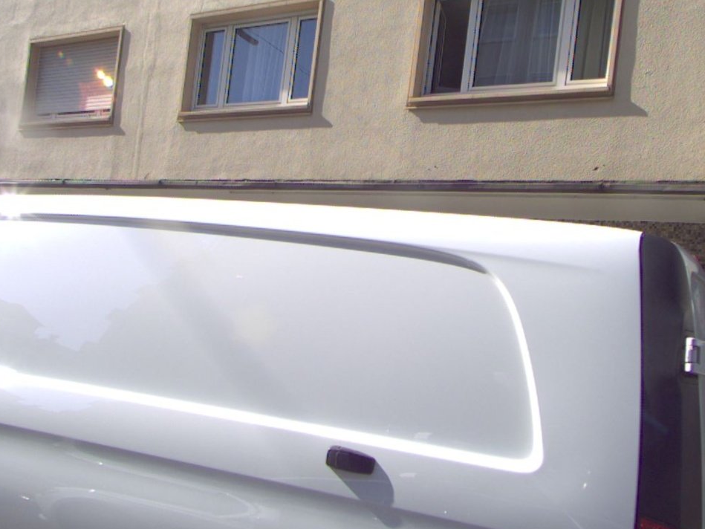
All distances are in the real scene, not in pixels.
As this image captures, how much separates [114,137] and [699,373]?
36.4 ft

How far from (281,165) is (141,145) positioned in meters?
2.68

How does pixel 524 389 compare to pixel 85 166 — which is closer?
pixel 524 389

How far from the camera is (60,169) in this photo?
11.9 m

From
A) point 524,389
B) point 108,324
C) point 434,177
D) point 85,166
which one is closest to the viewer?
point 524,389

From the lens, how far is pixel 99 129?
11594 millimetres

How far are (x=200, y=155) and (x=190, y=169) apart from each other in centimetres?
24

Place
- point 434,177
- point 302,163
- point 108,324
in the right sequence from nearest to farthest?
point 108,324, point 434,177, point 302,163

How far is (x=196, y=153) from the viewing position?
10.4 m

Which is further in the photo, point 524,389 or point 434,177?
point 434,177

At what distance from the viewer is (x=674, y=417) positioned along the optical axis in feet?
4.83

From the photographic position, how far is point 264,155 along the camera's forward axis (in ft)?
32.4

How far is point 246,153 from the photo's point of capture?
10024mm

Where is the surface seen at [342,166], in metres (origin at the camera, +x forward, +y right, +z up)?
(9.21, -0.14, 1.16)

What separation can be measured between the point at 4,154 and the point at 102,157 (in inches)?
97.7

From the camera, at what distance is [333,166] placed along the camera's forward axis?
9261 millimetres

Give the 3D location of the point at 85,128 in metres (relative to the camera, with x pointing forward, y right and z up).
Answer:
(11.74, -4.23, 2.03)

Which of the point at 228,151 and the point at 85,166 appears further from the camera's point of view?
the point at 85,166

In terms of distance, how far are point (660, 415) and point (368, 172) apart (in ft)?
25.1

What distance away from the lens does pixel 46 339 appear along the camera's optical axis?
237 cm

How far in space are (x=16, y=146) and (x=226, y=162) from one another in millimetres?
4740

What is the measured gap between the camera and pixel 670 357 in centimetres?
130

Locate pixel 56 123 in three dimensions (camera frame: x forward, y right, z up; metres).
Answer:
(12.07, -4.84, 2.18)
